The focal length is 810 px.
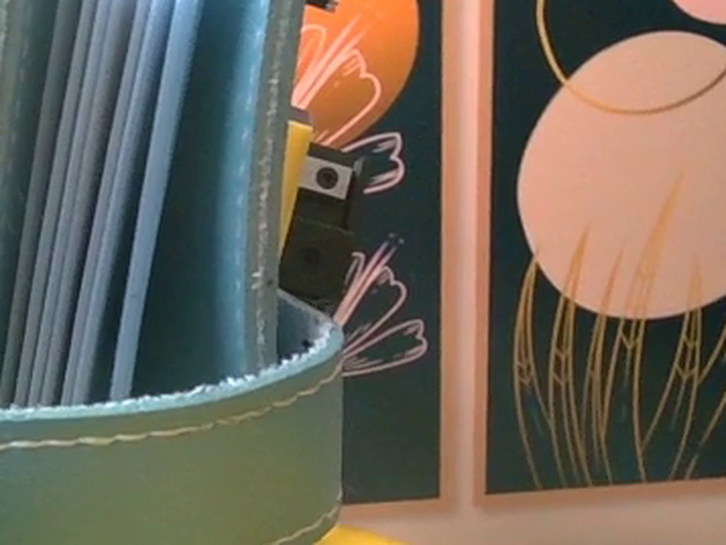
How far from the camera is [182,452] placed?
0.069 meters

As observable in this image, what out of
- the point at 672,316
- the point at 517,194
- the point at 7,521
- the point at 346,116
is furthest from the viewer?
the point at 672,316

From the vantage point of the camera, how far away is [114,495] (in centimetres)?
6.7

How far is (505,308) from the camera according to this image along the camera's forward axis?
0.731m

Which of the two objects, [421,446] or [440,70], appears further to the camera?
[421,446]

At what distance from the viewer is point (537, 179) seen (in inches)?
28.08

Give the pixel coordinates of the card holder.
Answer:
(137, 184)

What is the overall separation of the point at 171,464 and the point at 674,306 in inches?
29.73

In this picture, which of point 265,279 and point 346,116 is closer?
point 265,279

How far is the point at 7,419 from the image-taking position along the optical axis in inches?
2.57

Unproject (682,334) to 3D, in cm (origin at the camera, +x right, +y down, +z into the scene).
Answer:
(29.0, 5.7, 76.9)

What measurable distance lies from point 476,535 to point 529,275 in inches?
9.76

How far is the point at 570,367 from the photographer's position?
2.475 ft

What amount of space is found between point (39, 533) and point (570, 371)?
0.724m

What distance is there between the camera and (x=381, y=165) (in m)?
0.681

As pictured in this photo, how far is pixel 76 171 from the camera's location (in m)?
0.079

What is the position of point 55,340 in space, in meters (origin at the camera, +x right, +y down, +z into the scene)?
(-0.032, 0.007, 0.080)

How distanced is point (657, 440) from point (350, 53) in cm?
45.8
